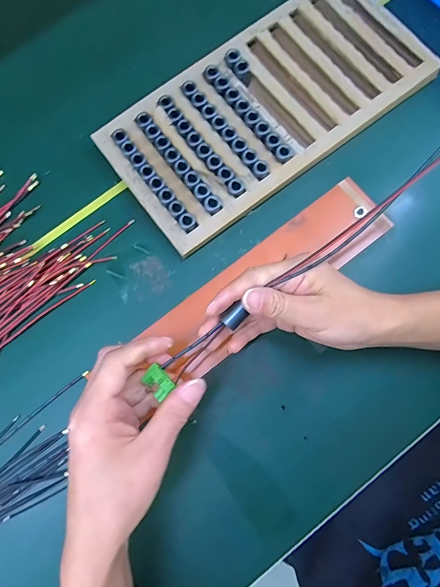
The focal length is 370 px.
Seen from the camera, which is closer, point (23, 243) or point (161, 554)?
point (161, 554)

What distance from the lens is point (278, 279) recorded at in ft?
0.973

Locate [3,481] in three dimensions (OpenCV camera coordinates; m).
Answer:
(-0.209, 0.181, 0.362)

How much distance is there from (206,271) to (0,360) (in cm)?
23.1

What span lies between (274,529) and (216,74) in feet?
1.509

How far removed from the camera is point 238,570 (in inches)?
13.56

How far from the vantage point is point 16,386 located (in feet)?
1.236

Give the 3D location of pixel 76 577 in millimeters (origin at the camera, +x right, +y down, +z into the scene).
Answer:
(-96, 189, 253)

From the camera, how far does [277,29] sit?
0.411 metres

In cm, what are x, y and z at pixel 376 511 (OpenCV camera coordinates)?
(15.1, 21.0, 37.3)

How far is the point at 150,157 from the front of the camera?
1.311ft

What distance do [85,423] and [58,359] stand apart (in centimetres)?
15.3

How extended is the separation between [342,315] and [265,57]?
31.2cm

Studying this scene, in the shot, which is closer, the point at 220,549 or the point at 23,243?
the point at 220,549

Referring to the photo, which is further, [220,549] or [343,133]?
[343,133]

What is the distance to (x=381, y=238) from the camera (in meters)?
0.398

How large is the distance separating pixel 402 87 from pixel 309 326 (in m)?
0.301

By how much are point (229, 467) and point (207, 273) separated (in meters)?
0.191

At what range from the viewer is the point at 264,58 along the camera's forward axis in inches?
16.33

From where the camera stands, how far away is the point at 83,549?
25.3 centimetres

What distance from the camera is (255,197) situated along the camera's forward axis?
1.283 feet
